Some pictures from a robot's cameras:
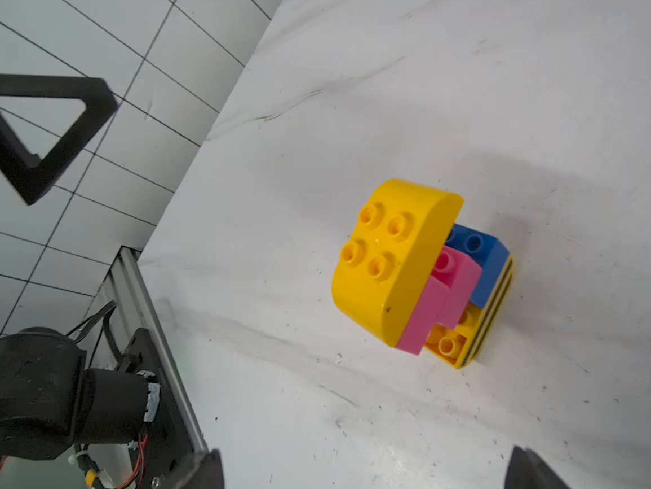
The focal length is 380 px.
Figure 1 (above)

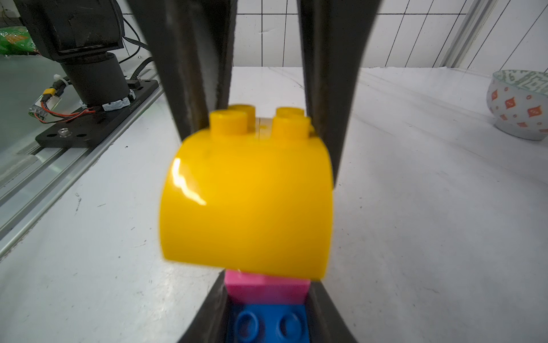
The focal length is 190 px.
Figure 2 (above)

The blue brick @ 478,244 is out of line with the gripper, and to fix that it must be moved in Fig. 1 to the left.
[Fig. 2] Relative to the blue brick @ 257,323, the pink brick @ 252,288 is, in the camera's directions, 0.1 inches left, 0.5 inches up and 0.1 inches back.
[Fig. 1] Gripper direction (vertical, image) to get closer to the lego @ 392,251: up.
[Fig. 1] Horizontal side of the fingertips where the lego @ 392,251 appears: right
